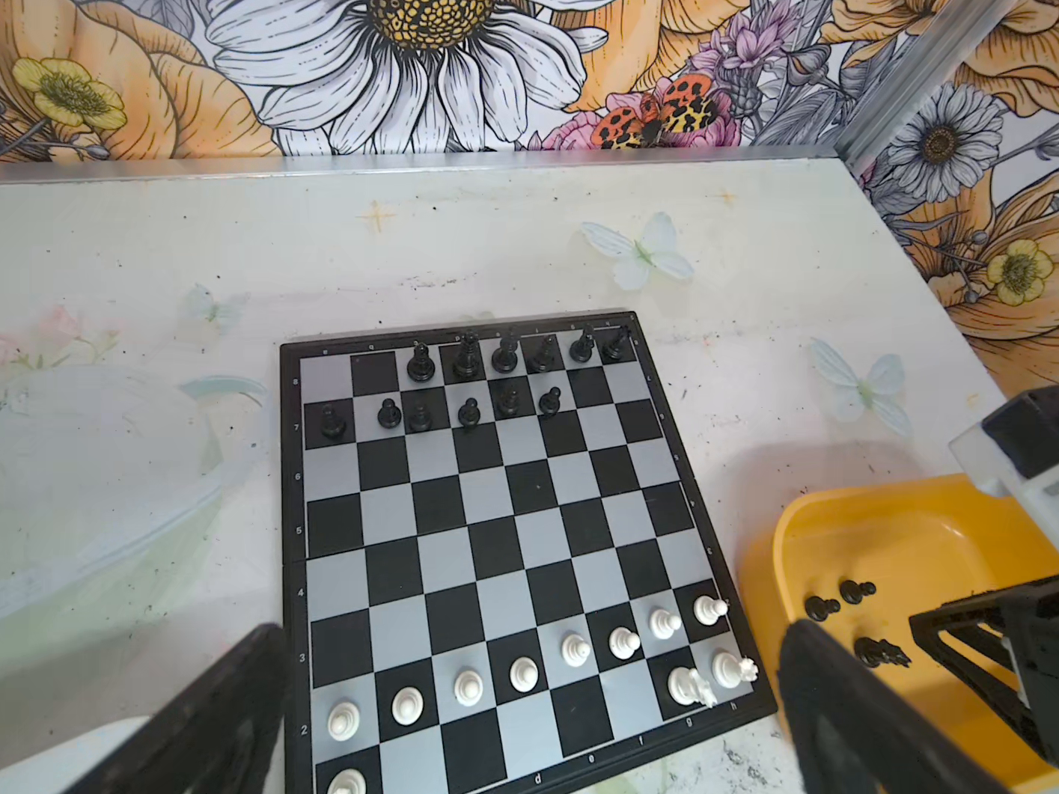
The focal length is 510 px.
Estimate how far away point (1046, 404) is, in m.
0.227
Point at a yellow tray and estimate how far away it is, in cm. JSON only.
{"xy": [942, 543], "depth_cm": 41.3}
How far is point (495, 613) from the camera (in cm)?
30.8
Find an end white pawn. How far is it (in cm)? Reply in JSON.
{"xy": [663, 621], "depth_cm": 31.5}
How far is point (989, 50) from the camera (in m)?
0.549
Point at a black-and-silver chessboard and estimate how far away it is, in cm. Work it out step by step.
Pixel: (498, 537)
Opposite edges: (284, 590), (723, 557)
Size in the image = sqrt((723 - 284)^2 + (590 - 557)^2) = 440 px
Physical size: about 28.3 cm
Depth = focal length * physical size / size in the image = 510 * 28.3 / 440 = 32.8 cm
